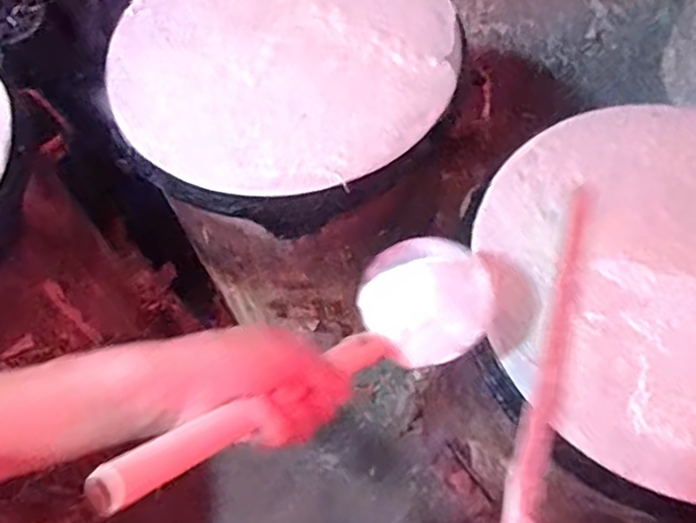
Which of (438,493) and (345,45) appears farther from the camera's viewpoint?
(438,493)

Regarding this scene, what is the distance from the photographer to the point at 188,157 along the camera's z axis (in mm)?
669

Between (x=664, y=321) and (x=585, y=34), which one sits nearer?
(x=664, y=321)

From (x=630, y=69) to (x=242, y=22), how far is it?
0.902 metres

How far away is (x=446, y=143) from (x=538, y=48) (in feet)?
0.887

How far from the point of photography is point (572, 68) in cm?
137.0

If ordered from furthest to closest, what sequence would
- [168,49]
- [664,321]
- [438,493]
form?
1. [438,493]
2. [168,49]
3. [664,321]

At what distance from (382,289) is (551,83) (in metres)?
1.052

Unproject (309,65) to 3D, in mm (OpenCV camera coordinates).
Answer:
(-41, -207, 712)

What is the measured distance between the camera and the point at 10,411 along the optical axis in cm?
33.8

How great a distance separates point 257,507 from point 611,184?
36.54 inches

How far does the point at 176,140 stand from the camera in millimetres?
678

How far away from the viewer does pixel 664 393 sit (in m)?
0.546

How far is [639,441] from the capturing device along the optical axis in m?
0.529

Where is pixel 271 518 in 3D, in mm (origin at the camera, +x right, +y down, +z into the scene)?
(-142, 478, 1264)

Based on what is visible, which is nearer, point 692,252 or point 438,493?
point 692,252

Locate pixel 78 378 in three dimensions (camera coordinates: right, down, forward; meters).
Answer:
(-0.139, 0.060, 0.346)

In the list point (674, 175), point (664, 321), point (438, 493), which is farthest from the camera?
point (438, 493)

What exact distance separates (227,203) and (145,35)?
22.4cm

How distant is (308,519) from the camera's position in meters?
1.260

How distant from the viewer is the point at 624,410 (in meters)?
0.540

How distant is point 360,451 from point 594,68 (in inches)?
34.80

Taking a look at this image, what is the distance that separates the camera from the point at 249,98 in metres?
0.697
